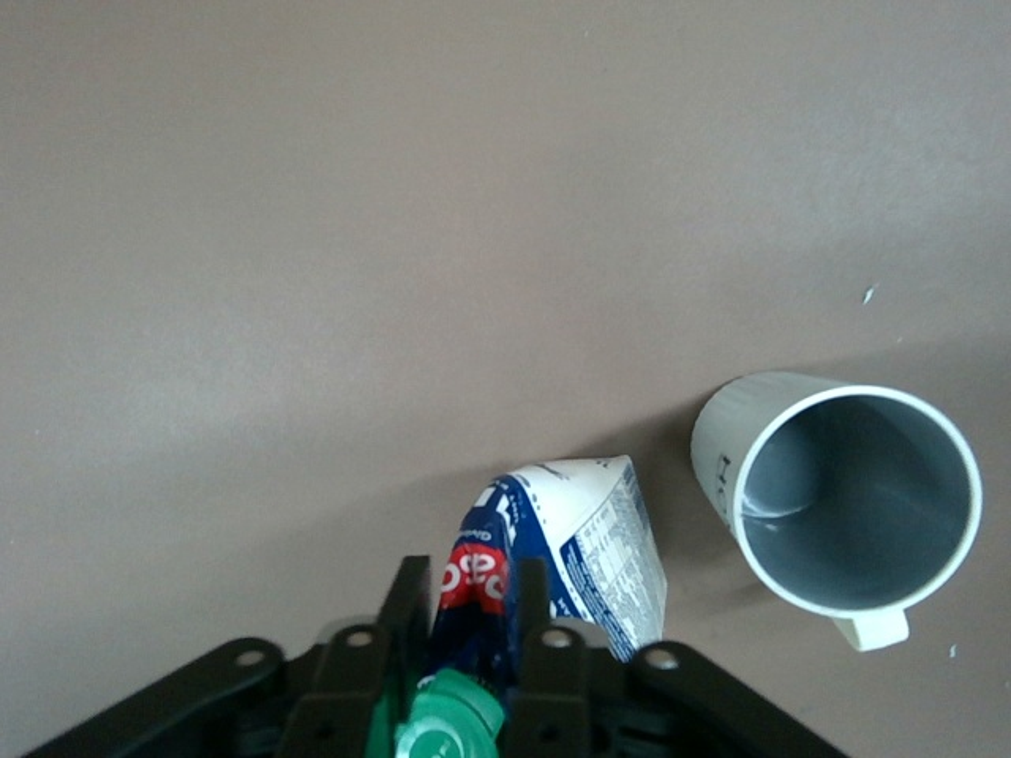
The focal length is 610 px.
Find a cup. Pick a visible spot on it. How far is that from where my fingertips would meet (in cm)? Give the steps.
Where the fingertips would meet: at (472, 617), depth ~ 16.4 cm
Cup: at (844, 488), depth ~ 28.3 cm
Forward = object depth - fingertip depth = 28.3 - 16.4 = 11.9 cm
Right of the fingertips ~ 16.6 cm
Down from the fingertips ~ -1.4 cm
Straight-line distance = sqrt(forward**2 + right**2 + down**2) = sqrt(11.9**2 + 16.6**2 + (-1.4)**2) = 20.5 cm
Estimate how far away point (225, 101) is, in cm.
31.4
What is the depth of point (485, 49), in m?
0.30
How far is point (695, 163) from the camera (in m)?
0.29
